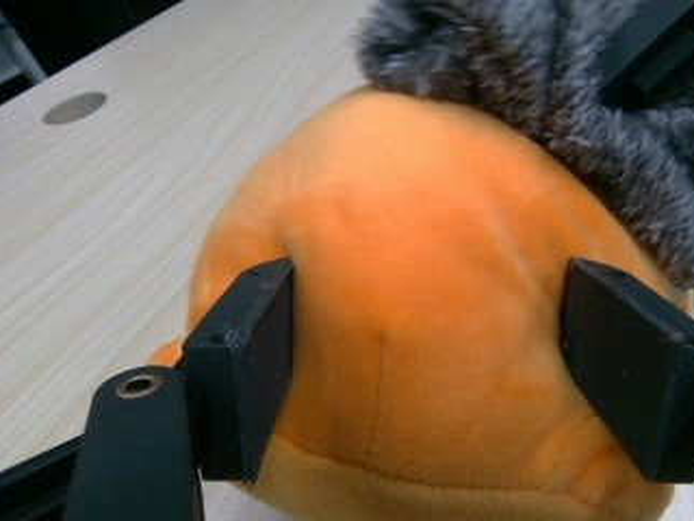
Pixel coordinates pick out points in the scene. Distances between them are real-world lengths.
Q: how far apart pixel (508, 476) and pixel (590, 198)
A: 0.068 meters
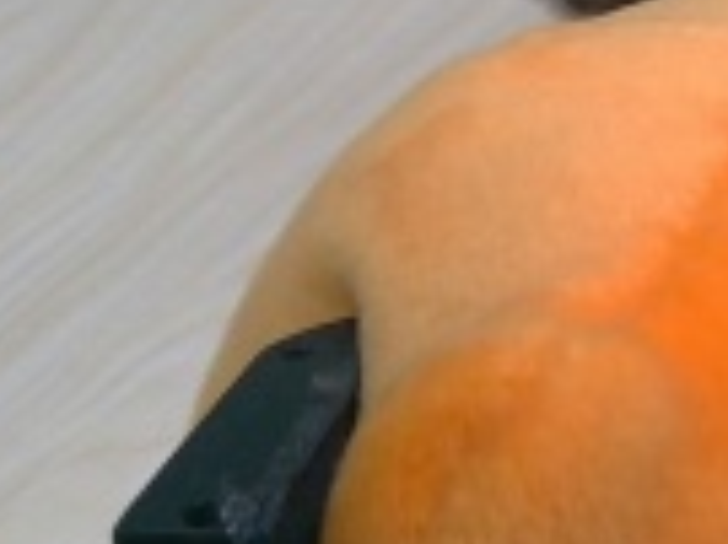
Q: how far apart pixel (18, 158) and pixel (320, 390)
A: 0.240 meters
